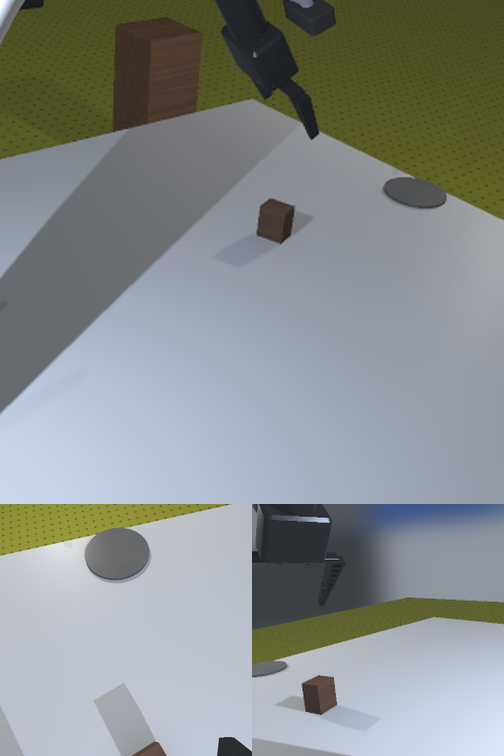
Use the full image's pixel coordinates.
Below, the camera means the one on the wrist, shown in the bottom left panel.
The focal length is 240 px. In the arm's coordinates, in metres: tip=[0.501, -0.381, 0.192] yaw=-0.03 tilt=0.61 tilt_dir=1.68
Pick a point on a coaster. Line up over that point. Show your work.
Coaster: at (116, 554)
Going straight down, the gripper lands at: (118, 741)
Offset right in the picture ~ 0.000 m
Offset up in the picture ~ 0.243 m
Picture right, in the arm's axes = (cos(yaw), sin(yaw)) = (cos(-0.03), sin(-0.03)) = (1.000, -0.030)
Picture up, in the arm's axes = (-sin(yaw), cos(yaw)) = (0.030, 1.000)
Move = offset right * picture right + offset up * picture up = 0.000 * (1.000, -0.030) + 0.243 * (0.030, 1.000) = (0.007, 0.243) m
Target = tip + move = (0.501, -0.381) + (0.007, 0.243) = (0.508, -0.138) m
Length of the move = sqrt(0.007**2 + 0.243**2) = 0.243 m
Lined up before moving (within 0.02 m)? 0.243 >= 0.02, so no
